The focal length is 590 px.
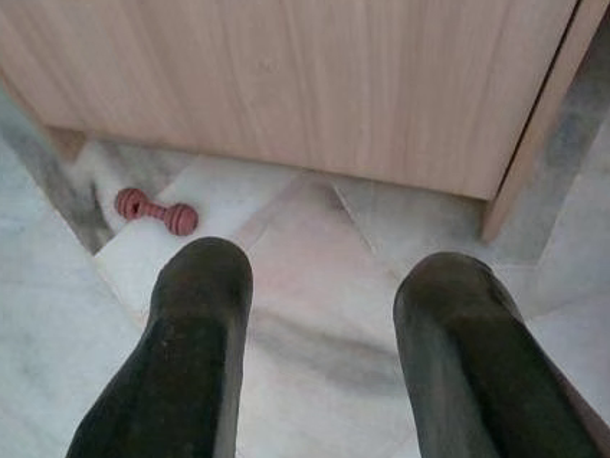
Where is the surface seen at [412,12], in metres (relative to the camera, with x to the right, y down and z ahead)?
(0.076, -0.153, 0.427)

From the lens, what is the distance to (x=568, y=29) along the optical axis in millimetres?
407

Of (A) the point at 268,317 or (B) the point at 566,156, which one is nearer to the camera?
(A) the point at 268,317

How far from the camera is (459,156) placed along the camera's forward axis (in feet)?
1.851

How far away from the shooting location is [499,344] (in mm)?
71

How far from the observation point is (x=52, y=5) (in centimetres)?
52.0

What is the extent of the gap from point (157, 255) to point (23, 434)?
255mm

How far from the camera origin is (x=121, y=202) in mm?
749

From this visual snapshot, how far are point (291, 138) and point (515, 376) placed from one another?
0.559 meters

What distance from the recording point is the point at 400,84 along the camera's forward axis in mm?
497

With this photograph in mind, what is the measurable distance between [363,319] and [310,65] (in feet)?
0.976

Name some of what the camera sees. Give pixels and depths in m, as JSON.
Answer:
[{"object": "small red dumbbell toy", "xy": [156, 210], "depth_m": 0.741}]

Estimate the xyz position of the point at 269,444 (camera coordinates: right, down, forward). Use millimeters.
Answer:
(-38, 229, 611)

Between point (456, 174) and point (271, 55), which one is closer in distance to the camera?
point (271, 55)

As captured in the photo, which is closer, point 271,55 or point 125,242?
point 271,55

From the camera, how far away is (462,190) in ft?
2.022

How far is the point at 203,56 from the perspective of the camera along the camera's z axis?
53.2 cm

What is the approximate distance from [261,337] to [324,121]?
0.256m
